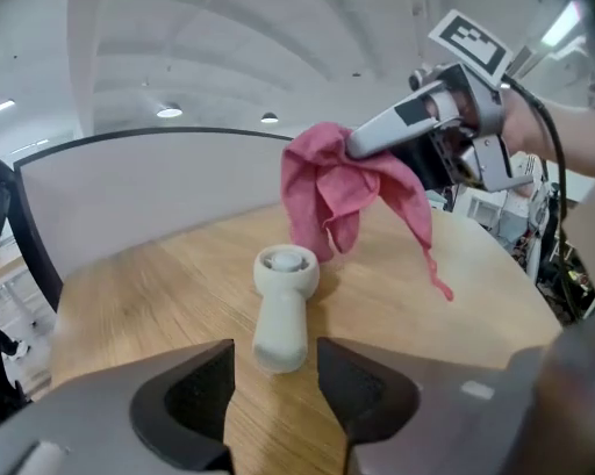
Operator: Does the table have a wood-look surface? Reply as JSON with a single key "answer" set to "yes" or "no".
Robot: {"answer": "yes"}
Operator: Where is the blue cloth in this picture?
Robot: The cloth is pink, not blue; it's at upper right of centre.
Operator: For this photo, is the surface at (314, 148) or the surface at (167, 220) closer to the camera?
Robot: The surface at (314, 148)
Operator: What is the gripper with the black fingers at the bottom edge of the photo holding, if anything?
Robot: It doesn't appear to be holding anything, as its fingers are open in front of a whitish object on the table.
